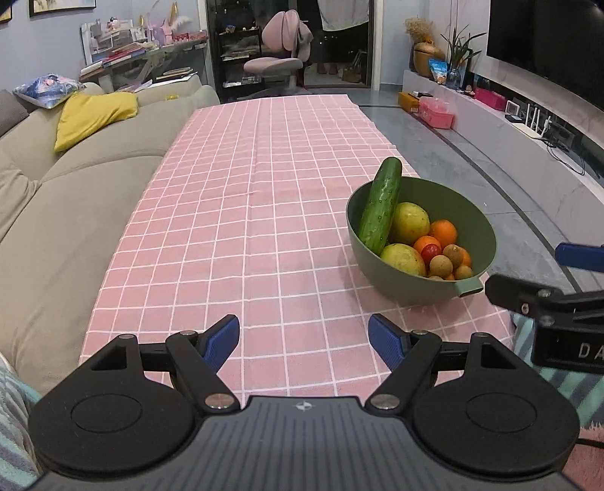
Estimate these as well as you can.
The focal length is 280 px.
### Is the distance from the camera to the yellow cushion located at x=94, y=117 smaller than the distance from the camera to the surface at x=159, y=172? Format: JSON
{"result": false}

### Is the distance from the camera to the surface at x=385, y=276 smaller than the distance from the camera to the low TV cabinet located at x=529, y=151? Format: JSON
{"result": true}

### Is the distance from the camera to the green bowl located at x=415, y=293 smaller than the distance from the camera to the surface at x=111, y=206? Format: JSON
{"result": true}

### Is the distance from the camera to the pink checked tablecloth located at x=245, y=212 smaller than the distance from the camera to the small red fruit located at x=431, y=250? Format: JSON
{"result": false}

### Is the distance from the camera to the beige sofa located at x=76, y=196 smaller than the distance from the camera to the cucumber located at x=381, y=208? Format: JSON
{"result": false}

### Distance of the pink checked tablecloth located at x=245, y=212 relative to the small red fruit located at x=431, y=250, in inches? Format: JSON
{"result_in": 12}

